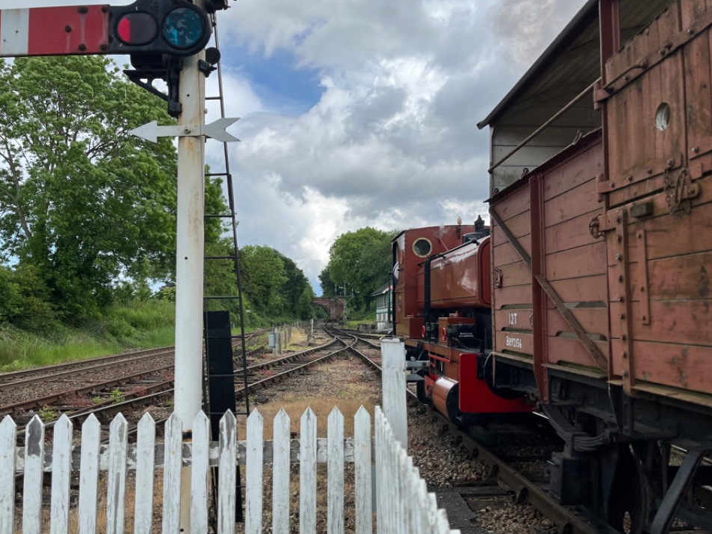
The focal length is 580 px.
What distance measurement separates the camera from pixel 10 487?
9.90ft

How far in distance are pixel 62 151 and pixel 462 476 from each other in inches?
846

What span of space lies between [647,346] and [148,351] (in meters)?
22.6

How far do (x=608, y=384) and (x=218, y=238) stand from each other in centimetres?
3166

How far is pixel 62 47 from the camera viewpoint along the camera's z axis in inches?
142

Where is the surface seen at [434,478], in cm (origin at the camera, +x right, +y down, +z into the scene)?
(82, 222, 604)

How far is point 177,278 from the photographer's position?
11.8 feet

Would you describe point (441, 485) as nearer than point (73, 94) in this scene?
Yes

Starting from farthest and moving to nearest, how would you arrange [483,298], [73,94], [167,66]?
[73,94] > [483,298] > [167,66]

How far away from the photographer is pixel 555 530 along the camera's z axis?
4.42 meters

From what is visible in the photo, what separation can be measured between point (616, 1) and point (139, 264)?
23916 mm

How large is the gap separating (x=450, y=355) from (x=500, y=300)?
2.02 meters

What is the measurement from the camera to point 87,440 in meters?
2.99

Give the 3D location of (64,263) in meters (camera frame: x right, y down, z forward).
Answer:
(-11.42, -0.13, 22.40)

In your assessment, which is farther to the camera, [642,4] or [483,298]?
[483,298]

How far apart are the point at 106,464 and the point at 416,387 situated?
9816 mm

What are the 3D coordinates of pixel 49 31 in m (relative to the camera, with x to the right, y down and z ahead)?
(-1.92, -1.47, 3.58)

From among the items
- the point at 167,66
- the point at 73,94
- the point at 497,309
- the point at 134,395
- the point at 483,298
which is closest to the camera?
the point at 167,66

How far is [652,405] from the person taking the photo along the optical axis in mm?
3087

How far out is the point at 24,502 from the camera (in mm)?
2924

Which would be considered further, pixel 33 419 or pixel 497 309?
pixel 497 309

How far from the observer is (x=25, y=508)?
9.72 ft

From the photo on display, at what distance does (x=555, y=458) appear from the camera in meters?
4.33
